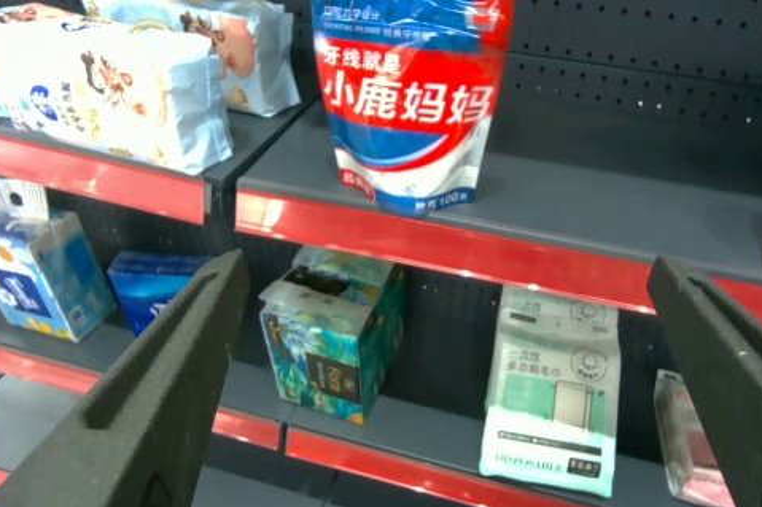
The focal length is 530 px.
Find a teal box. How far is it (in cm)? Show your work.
Location: (29, 256)
Opposite edges: (9, 215), (71, 338)
Size in the image = √((71 − 9)² + (338 − 215)²) = 138 px
True size ≈ 19.2 cm
Depth = focal length × true size ÷ size in the image = 530 × 19.2 ÷ 138 = 73.7 cm
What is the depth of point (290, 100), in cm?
57.6
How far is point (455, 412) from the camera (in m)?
0.758
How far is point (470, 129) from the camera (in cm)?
40.6
